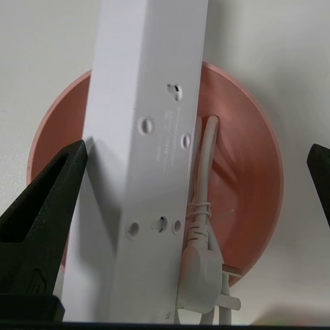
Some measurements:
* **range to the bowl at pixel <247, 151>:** 21.1 cm
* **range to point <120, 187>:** 12.0 cm
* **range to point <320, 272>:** 25.1 cm
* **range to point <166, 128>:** 13.7 cm
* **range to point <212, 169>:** 23.8 cm
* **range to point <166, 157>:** 13.8 cm
